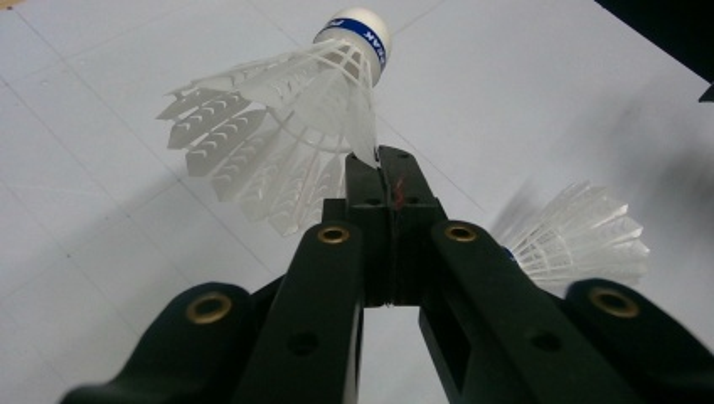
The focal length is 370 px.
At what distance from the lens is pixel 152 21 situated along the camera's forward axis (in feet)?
0.764

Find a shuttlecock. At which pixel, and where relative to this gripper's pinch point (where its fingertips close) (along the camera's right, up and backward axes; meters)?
[290,127], offset (-0.025, 0.018, -0.004)

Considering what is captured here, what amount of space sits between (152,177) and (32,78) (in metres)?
0.090

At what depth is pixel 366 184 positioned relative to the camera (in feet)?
0.317

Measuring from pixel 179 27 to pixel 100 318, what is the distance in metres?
0.181

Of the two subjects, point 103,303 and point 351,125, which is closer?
point 351,125

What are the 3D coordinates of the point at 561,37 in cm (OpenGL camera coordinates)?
(18.2, 14.7, -32.4)

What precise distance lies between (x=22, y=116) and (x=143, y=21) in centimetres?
9.1

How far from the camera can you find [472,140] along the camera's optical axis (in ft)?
0.834

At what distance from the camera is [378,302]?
8.8cm

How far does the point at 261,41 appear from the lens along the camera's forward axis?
247mm

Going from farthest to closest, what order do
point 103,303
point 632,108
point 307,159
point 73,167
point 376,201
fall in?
point 632,108 > point 73,167 > point 103,303 > point 307,159 > point 376,201

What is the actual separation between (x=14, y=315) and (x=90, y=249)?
0.037 m

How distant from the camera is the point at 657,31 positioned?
362mm

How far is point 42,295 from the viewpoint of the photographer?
160mm

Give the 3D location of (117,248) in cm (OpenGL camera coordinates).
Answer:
(-11.6, -2.2, -17.5)

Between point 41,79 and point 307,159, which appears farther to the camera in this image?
point 41,79

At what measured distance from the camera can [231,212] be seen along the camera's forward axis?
19.4cm
